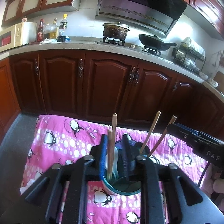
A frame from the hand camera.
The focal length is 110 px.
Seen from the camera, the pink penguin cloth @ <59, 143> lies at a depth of 31.3 cm.
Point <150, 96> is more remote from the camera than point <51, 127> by 60.0 cm.
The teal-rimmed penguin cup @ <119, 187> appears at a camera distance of 19.2 cm.
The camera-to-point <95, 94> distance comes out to 89.7 cm.
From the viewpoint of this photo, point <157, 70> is 77.0 cm away.
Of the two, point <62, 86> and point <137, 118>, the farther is point <137, 118>.
